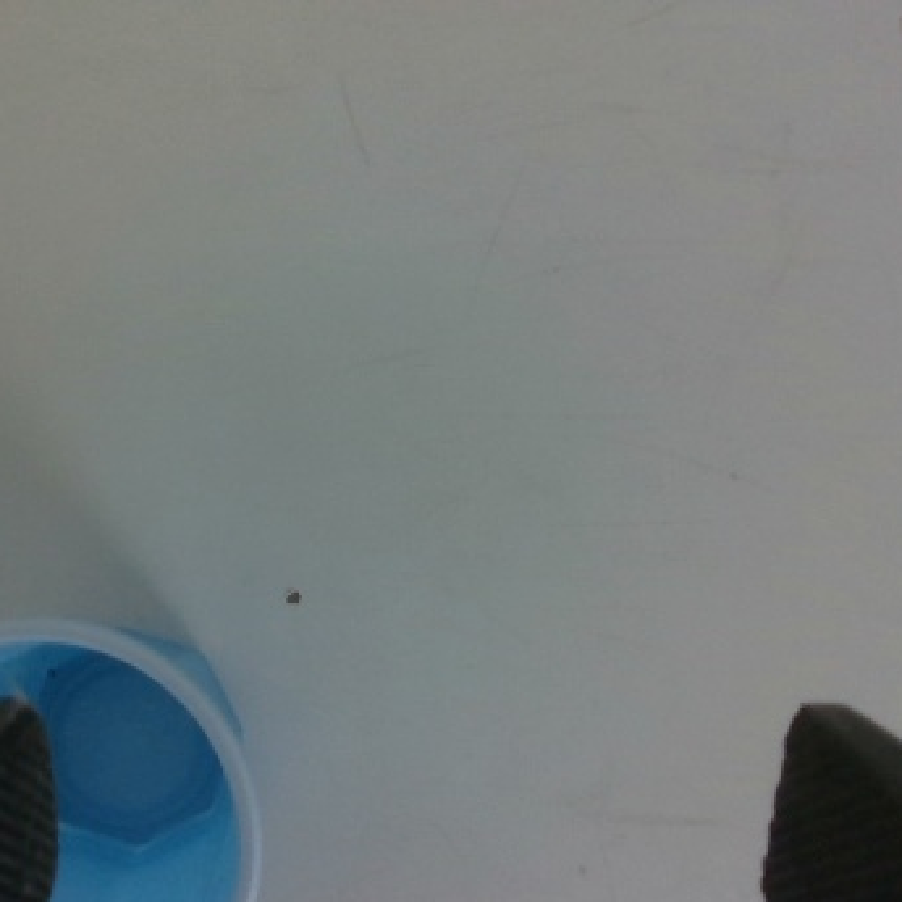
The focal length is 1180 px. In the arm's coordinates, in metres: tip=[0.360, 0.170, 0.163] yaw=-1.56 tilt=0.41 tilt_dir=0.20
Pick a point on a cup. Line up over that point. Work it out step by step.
Cup: at (129, 761)
Going straight down, the gripper lands at: (433, 642)
Offset right in the picture ~ -0.067 m
Offset up in the picture ~ -0.026 m
Picture right, in the arm's axes = (cos(yaw), sin(yaw)) = (cos(-1.56), sin(-1.56)) = (0.011, -1.000)
Picture up, in the arm's axes = (-sin(yaw), cos(yaw)) = (1.000, 0.011)
Move = offset right * picture right + offset up * picture up = -0.067 * (0.011, -1.000) + (-0.026) * (1.000, 0.011) = (-0.027, 0.067) m
Goal = tip + move = (0.360, 0.170) + (-0.027, 0.067) = (0.333, 0.237) m
Length of the move = sqrt((-0.027)**2 + 0.067**2) = 0.072 m
Lined up already (within 0.02 m)? 0.072 >= 0.02, so no
